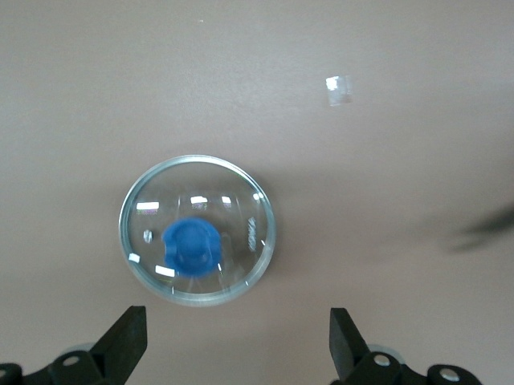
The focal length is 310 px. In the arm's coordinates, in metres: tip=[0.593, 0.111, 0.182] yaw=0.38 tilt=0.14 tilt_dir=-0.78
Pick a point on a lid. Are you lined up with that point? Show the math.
Lid: pixel (232, 193)
Spot straight below the gripper: (240, 217)
Offset right in the image ≈ -0.008 m
Offset up in the image ≈ 0.026 m
Image right, in the arm's axes = (cos(yaw), sin(yaw)) = (cos(0.38), sin(0.38)) = (0.929, 0.371)
Image up, in the arm's axes = (-sin(yaw), cos(yaw)) = (-0.371, 0.929)
Move = offset right * image right + offset up * image up = -0.008 * (0.929, 0.371) + 0.026 * (-0.371, 0.929) = (-0.017, 0.021) m
Goal = tip + move = (0.593, 0.111) + (-0.017, 0.021) = (0.576, 0.132) m
Distance to move = sqrt((-0.017)^2 + 0.021^2) = 0.027 m
Lined up (within 0.02 m)? 0.027 >= 0.02, so no
